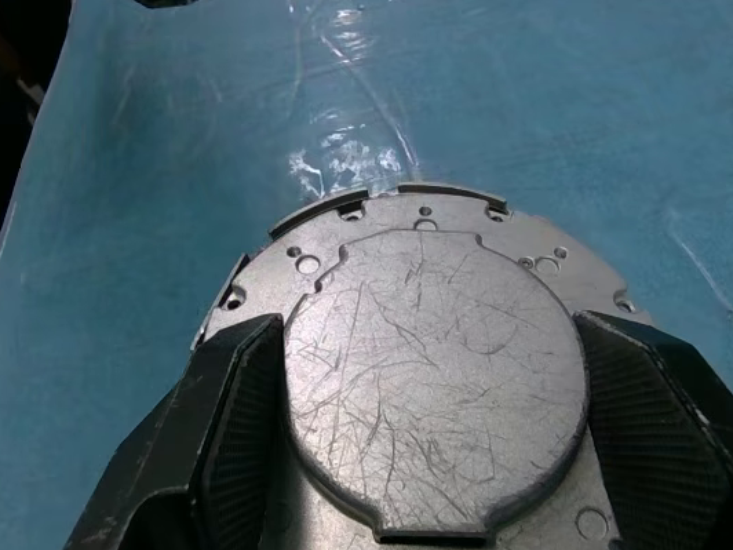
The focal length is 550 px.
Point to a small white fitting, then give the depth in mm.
The camera can't see the small white fitting from here.
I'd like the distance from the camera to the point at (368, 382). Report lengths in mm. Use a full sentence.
The z-distance from the camera to the point at (368, 382) is 89 mm.
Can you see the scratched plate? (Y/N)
Y.
